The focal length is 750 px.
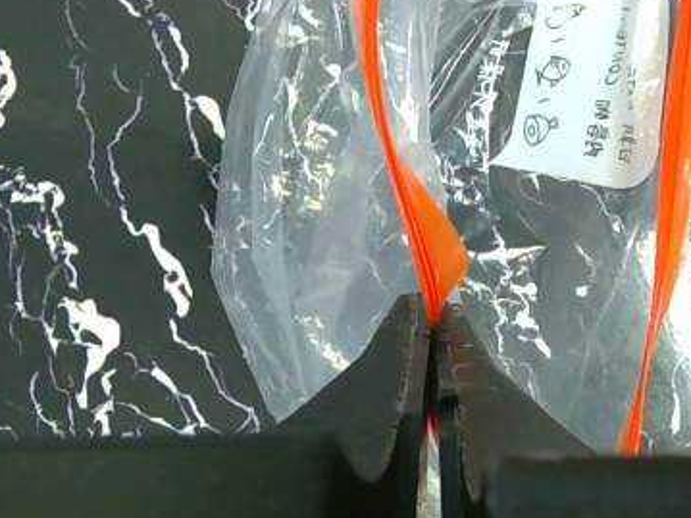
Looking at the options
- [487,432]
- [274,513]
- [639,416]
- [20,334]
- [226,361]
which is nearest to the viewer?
[274,513]

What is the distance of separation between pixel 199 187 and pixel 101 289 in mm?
77

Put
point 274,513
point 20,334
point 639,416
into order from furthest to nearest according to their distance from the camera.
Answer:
1. point 20,334
2. point 639,416
3. point 274,513

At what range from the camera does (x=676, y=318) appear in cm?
33.9

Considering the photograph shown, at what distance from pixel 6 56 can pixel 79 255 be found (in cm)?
11.9

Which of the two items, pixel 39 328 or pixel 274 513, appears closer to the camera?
pixel 274 513

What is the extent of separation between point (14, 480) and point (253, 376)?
36.4 cm

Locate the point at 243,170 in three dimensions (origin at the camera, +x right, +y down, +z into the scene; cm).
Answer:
(-5.2, -4.6, 39.6)

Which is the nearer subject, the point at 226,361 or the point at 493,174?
the point at 493,174

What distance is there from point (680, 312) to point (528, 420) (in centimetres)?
28.4

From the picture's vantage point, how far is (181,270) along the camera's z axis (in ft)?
1.333

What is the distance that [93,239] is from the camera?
1.378ft

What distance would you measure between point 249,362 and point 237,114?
12.8 cm

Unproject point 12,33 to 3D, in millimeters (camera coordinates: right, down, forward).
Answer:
(-183, -125, 434)

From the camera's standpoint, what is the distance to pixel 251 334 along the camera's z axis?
1.297 ft

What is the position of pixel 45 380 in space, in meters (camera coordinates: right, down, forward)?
(-0.159, 0.064, 0.427)

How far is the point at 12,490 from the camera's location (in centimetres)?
3.6

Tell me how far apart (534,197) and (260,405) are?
17.3 cm

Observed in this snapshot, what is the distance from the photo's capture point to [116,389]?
0.416 metres

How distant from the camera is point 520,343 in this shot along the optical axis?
0.358 meters

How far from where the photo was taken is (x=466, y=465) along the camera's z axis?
0.251 ft

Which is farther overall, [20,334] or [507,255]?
[20,334]

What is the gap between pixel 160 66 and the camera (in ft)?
1.346
